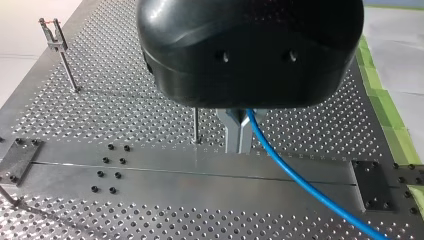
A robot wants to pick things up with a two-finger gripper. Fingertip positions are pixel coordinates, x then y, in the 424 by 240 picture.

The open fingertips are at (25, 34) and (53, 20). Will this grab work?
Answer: No

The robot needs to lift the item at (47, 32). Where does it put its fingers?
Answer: [[44, 41], [61, 25]]

